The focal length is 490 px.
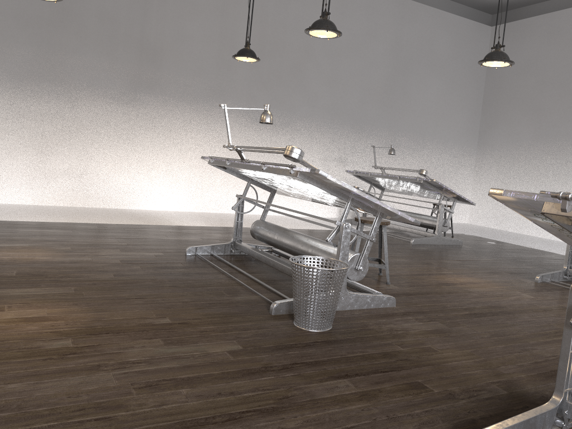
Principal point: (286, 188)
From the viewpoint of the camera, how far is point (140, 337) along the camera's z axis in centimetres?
244

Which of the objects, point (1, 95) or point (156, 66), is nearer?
point (1, 95)

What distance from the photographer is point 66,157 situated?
23.0ft

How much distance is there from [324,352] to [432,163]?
8.51 m

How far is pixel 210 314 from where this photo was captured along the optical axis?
2.90 metres

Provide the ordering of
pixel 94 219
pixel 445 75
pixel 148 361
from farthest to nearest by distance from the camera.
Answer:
pixel 445 75 → pixel 94 219 → pixel 148 361

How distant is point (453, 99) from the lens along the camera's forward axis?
10.5 metres

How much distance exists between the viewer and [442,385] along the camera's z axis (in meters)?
2.23

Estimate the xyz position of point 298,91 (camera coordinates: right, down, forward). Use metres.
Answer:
(0.22, -1.71, 8.69)

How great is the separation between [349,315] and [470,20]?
30.4 feet

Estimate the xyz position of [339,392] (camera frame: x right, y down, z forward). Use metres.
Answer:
(0.22, 0.85, 2.06)

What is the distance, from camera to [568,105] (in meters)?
9.21

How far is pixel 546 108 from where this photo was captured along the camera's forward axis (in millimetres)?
9610

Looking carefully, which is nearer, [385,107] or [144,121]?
[144,121]

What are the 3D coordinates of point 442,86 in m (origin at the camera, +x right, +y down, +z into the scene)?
(3.27, -2.13, 10.32)

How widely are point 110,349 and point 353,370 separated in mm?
1121

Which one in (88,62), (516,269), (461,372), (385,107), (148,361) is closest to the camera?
(148,361)

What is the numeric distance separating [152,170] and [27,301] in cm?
493

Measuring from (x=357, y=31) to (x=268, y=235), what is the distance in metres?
6.03

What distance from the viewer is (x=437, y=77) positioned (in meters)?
10.2

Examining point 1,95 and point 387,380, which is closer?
point 387,380

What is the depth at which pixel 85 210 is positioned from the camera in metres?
6.80

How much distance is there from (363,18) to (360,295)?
7119 millimetres
